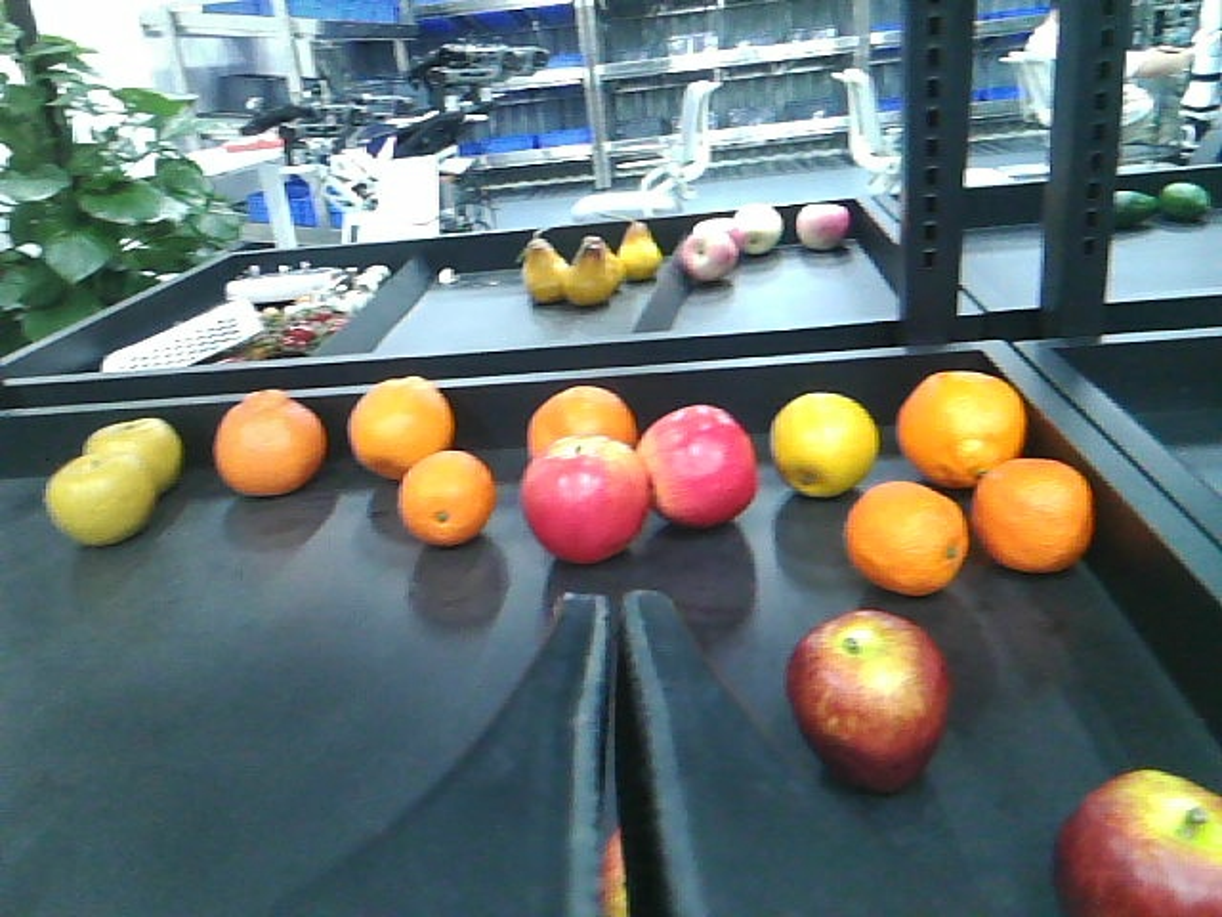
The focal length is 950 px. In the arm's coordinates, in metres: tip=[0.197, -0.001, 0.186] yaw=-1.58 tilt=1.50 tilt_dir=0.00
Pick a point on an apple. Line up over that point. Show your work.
Apple: at (1150, 853)
Spot straight below the gripper: below the image
Offset right in the image ≈ 0.178 m
Offset up in the image ≈ 0.147 m
Image right, in the arm's axes = (cos(yaw), sin(yaw)) = (cos(-1.58), sin(-1.58)) = (-0.009, -1.000)
Image up, in the arm's axes = (-sin(yaw), cos(yaw)) = (1.000, -0.009)
Move = offset right · image right + offset up · image up = 0.178 · (-0.009, -1.000) + 0.147 · (1.000, -0.009) = (0.145, -0.179) m
New position = tip + move = (0.197, -0.001) + (0.145, -0.179) = (0.342, -0.180) m
Length of the move = √(0.145² + (-0.179)²) = 0.230 m
Already lined up (within 0.02 m)? 0.230 ≥ 0.02, so no
